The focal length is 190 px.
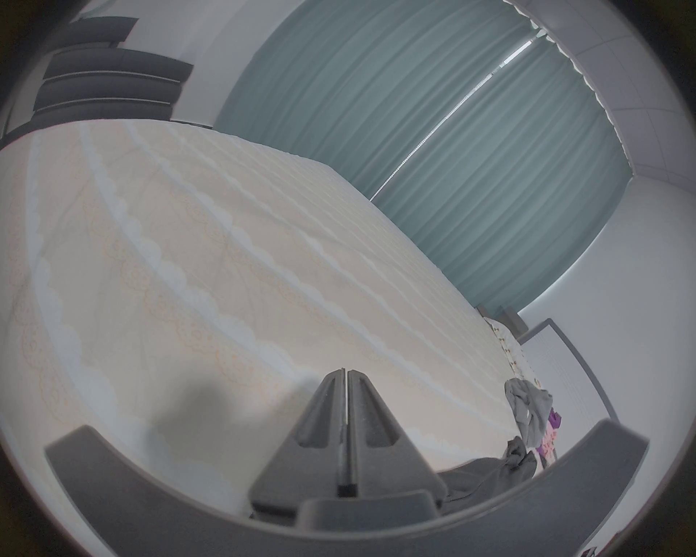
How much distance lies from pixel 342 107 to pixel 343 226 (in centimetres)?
132.0

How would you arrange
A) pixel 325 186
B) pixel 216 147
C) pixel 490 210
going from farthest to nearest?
1. pixel 490 210
2. pixel 325 186
3. pixel 216 147

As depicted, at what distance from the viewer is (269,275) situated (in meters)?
0.16

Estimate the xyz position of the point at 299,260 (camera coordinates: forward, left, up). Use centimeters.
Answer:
(20.2, 5.3, 2.0)

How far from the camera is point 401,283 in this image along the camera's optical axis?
0.39 m

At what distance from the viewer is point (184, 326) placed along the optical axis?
84 mm

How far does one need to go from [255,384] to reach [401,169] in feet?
4.64

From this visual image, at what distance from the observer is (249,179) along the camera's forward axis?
25.4 cm

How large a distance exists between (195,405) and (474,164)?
62.67 inches

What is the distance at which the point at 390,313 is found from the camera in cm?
26.1

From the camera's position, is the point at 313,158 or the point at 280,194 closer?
the point at 280,194

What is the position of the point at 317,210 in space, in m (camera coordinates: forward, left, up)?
(0.347, 0.059, 0.129)

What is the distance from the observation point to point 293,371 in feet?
0.38

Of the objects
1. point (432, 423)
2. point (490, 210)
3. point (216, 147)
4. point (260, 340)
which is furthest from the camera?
point (490, 210)

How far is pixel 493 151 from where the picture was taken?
93.5 centimetres

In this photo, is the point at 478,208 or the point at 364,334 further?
the point at 478,208

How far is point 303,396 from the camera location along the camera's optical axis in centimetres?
10.7

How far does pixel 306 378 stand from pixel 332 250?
189 millimetres

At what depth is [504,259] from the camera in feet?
4.12

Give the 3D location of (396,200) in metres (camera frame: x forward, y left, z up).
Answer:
(1.265, -0.346, 0.557)

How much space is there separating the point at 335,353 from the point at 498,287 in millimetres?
1819

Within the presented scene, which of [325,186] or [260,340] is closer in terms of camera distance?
[260,340]

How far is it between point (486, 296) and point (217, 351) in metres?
1.90
